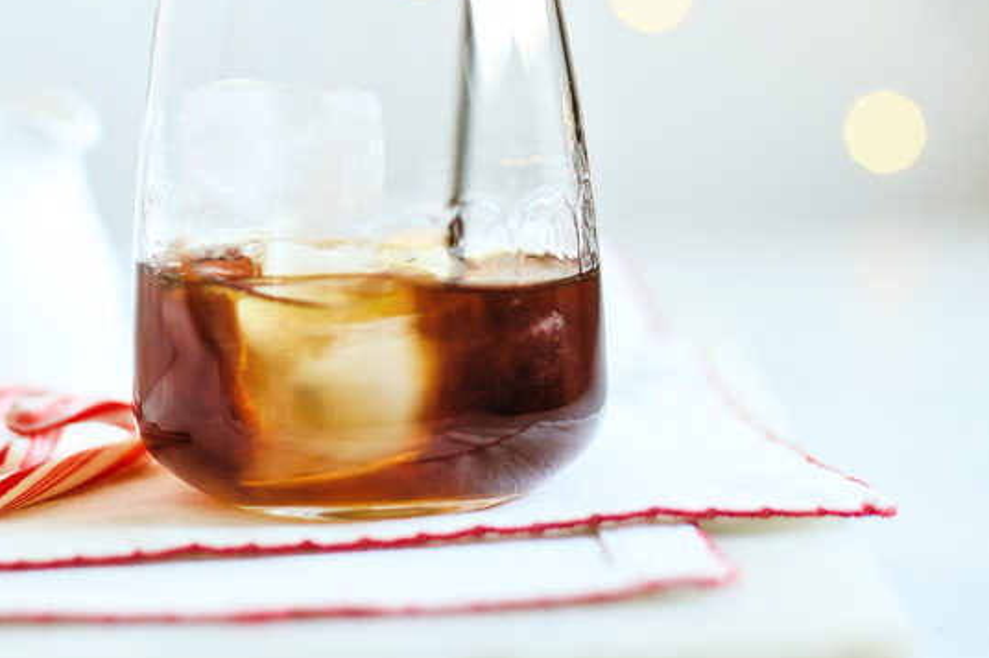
Give me the range from the camera to the candy cane at (47, 478). Use millimetres. Roughly is fine.
Answer:
524
How far does the ice cube at (275, 163) lie from the point of view of this shot in millimetres? Roughly is fine.
Answer:
502
Depth reading at the brown drink in millimetres? Roughly is fine.
Answer:
489
What's the depth to the stemless wine glass in millimetres? Roughly is fine.
Answer:
499
Range to pixel (458, 238) in millimetres? Roughly is fine.
Answer:
503
Guess how far pixel (369, 531) is from the lens. Use millimetres. Roughly is fine.
Answer:
493
For this image, determine the depth of pixel (379, 128). Use millimetres. Roughly is fine.
Answer:
501
